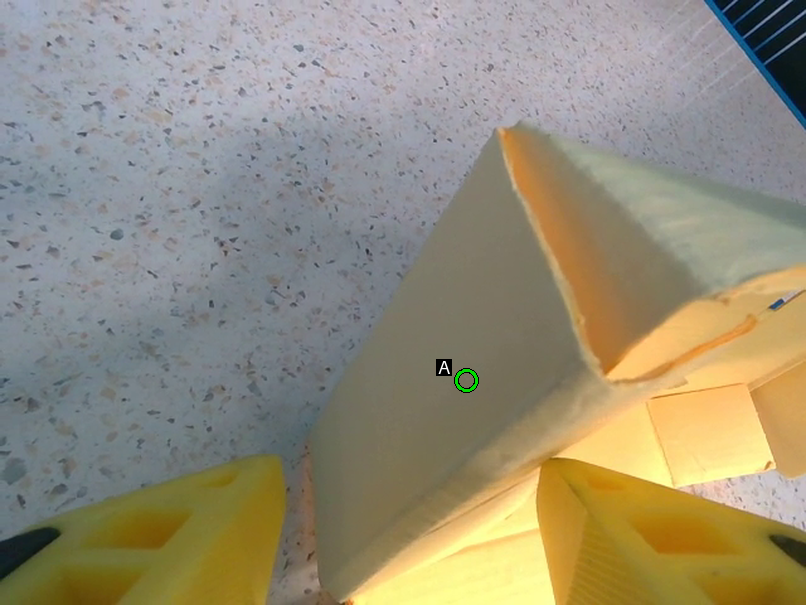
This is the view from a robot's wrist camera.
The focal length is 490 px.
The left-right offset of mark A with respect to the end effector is 9 millimeters to the right.
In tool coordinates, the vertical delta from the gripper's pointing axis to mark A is 27 millimeters up.
